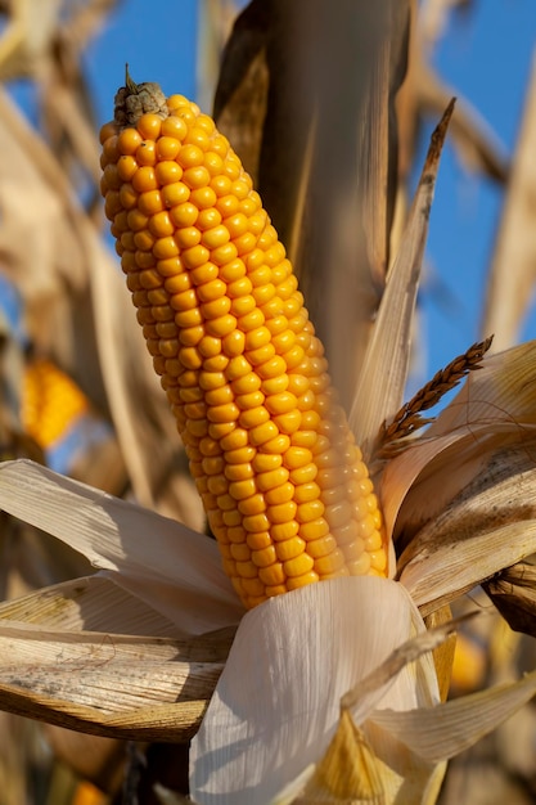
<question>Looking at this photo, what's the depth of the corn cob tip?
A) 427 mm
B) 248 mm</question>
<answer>A)</answer>
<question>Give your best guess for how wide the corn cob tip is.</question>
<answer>15 mm.</answer>
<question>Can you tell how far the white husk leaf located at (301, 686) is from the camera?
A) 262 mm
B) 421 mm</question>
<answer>B)</answer>
